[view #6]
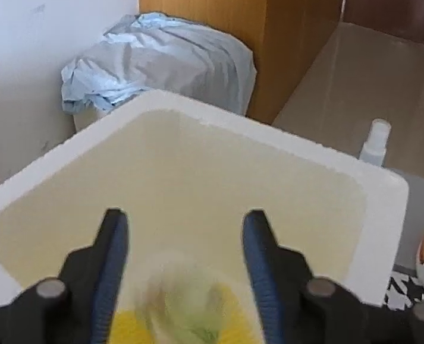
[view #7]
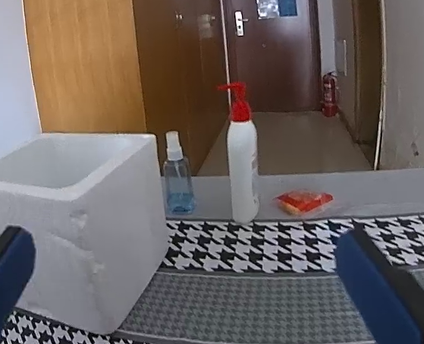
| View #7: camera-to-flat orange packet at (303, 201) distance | 21 in |
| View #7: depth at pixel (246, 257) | 18 in |
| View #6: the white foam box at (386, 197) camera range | 7 in |
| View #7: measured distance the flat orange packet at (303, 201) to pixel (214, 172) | 82 in |
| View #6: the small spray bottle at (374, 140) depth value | 12 in |
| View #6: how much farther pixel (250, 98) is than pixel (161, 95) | 49 in |
